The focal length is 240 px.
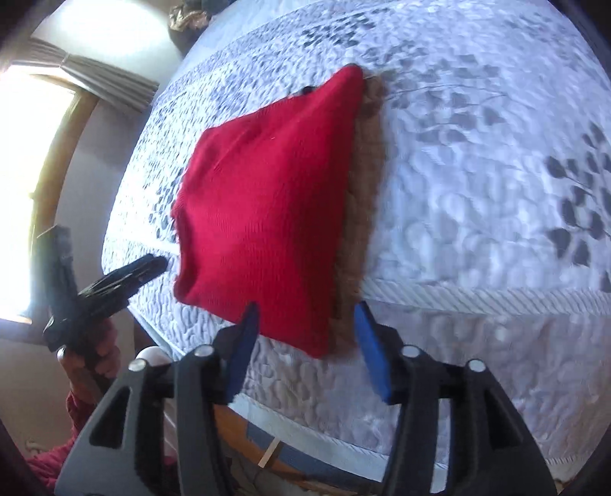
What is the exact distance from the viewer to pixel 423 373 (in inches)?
2.54

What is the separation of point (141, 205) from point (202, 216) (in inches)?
13.39

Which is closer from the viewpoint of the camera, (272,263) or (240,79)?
(272,263)

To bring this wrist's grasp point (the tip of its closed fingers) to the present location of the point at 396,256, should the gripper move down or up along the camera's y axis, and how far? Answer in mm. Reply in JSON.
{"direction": "up", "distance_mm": 33}

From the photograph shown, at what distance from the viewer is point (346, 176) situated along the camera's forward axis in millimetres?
195

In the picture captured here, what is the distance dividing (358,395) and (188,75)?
36.39 inches

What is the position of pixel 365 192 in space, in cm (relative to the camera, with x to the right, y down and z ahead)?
(5.1, -5.1, 19.5)

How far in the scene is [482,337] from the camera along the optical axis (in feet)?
0.394

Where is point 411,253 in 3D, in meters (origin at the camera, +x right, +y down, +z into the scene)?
(0.078, 0.002, 0.163)

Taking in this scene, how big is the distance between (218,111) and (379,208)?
0.370 m

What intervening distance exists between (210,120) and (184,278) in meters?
0.309

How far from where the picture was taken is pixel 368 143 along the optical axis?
20.2 cm

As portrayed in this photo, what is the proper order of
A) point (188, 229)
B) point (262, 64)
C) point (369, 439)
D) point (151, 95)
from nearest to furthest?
point (369, 439), point (188, 229), point (262, 64), point (151, 95)

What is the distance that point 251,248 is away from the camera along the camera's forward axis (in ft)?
0.627

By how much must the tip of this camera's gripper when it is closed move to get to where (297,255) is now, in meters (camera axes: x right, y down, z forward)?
(-0.008, -0.034, 0.050)

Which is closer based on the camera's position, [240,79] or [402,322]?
[402,322]

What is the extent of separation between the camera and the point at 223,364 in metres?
0.074

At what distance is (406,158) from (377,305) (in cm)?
12.8

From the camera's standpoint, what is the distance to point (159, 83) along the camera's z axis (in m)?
0.907

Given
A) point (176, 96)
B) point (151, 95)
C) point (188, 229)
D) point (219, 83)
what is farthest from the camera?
point (151, 95)

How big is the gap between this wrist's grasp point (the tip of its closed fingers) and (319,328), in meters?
0.057

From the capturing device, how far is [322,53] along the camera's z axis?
0.865 ft

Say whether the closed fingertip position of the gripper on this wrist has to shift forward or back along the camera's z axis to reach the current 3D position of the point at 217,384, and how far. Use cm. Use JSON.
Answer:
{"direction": "back", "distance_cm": 6.3}

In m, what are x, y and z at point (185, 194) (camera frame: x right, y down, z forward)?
(-0.158, -0.074, 0.271)

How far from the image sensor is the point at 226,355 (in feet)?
0.259

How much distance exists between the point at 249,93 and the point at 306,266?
13.25 inches

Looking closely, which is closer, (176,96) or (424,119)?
(424,119)
